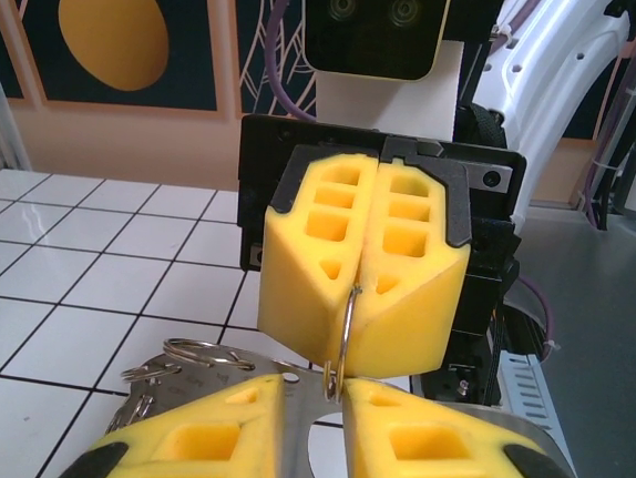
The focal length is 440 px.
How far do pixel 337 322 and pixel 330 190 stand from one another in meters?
0.04

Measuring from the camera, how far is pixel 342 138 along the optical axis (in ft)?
0.49

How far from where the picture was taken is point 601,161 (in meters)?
0.66

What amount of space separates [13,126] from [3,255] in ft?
1.12

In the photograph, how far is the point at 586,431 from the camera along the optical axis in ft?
1.30

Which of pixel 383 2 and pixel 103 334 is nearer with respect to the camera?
pixel 383 2

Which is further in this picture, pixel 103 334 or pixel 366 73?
pixel 103 334

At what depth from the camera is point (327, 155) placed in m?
0.13

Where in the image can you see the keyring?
[345,341]

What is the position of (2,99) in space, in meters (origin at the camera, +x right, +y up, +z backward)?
(-0.552, 0.244, -0.745)

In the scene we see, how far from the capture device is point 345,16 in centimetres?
12.8

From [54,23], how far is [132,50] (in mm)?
127

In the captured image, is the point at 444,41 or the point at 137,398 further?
the point at 137,398

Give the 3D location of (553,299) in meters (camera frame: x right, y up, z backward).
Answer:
(0.286, -0.074, -0.537)

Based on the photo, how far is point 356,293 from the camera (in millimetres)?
91

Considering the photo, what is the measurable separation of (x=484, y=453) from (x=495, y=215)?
11.2cm

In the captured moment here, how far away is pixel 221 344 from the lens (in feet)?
1.50

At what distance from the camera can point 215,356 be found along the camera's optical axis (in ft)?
1.41

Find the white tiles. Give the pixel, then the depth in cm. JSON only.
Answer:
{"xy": [54, 246], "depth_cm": 58.0}
